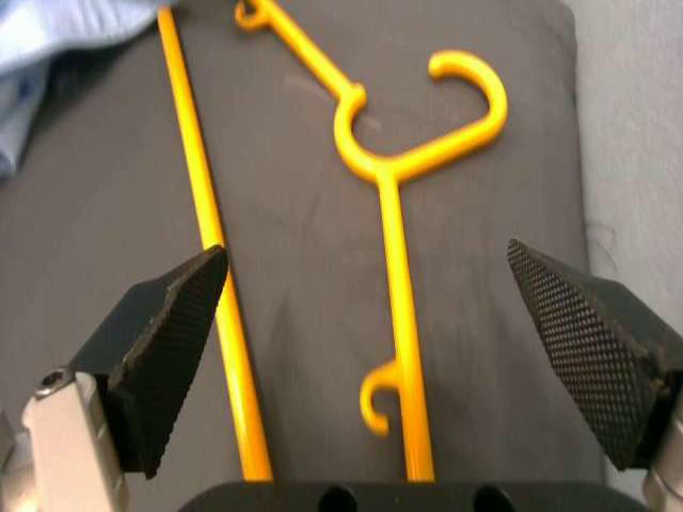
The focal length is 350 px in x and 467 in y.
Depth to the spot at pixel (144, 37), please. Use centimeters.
23.5 cm.
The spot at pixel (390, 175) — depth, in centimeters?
19.0 cm.
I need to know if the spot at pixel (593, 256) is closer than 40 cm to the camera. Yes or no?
Yes.
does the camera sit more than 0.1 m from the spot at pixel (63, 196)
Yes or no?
Yes.
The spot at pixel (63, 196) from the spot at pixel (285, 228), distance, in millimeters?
130 mm.
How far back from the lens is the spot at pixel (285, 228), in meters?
0.192 m.
